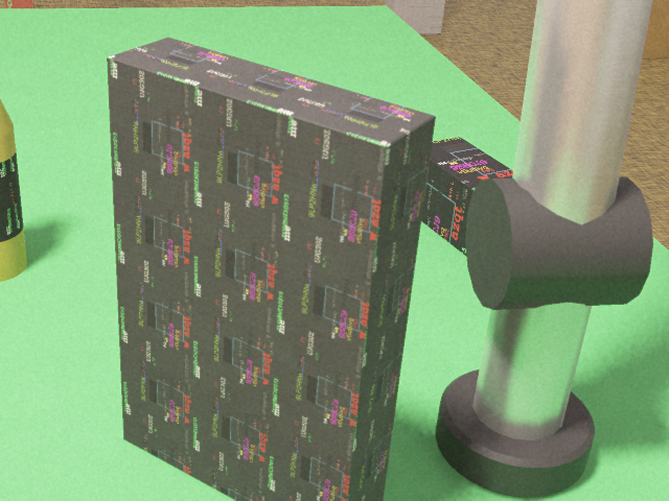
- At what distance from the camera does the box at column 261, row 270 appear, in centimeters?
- Approximately 54.9 centimeters.
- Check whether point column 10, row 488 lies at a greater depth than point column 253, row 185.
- Yes
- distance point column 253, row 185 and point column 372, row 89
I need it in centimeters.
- 86.1 centimeters
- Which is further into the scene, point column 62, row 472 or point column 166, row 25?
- Point column 166, row 25 is farther.
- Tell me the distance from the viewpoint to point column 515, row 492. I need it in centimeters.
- I'd estimate 66.6 centimeters.
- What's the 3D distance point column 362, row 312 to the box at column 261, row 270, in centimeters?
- Best guess: 6.7 centimeters.
